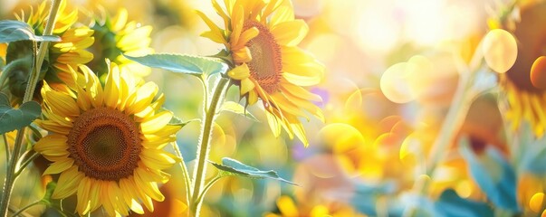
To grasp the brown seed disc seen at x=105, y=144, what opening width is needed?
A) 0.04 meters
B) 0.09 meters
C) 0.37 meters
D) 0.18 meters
B) 0.09 meters

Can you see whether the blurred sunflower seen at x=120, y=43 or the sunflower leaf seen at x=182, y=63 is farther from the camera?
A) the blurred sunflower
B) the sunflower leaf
A) the blurred sunflower

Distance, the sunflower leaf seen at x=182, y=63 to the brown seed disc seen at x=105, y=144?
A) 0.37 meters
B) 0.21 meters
B) 0.21 meters

